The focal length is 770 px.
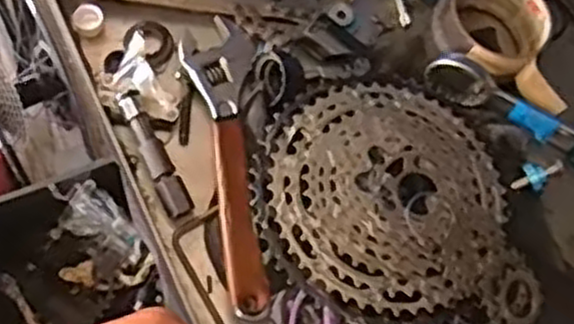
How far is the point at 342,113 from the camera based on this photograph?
0.59m

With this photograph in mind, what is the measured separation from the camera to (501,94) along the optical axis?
0.61 meters

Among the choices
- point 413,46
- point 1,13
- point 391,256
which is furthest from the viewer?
point 1,13

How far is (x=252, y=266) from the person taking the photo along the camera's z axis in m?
0.55

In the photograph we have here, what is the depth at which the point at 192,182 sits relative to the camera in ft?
1.94

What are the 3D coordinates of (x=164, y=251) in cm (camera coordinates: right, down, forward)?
(-9.0, 6.6, 56.5)

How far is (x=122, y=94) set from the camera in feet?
1.89

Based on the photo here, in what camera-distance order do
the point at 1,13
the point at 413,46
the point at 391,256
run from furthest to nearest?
1. the point at 1,13
2. the point at 413,46
3. the point at 391,256

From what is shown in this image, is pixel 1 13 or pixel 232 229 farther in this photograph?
pixel 1 13

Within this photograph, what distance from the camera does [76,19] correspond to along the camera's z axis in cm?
61.5

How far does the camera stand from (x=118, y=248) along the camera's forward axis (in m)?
0.89

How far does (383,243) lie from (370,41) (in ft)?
0.61

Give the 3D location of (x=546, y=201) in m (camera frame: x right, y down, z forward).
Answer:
(0.204, 0.031, 0.628)

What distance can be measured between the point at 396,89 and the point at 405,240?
130 millimetres

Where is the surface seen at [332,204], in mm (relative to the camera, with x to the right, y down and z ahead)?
(32, 30, 553)

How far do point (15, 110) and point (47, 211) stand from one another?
33.9 cm

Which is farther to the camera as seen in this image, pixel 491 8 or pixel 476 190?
pixel 491 8

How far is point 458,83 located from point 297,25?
13.7 cm

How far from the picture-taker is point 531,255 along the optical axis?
0.58 m

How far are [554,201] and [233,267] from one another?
0.868ft

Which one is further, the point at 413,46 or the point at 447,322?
the point at 413,46

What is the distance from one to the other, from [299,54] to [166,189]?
0.16 metres

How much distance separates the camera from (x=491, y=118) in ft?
2.04
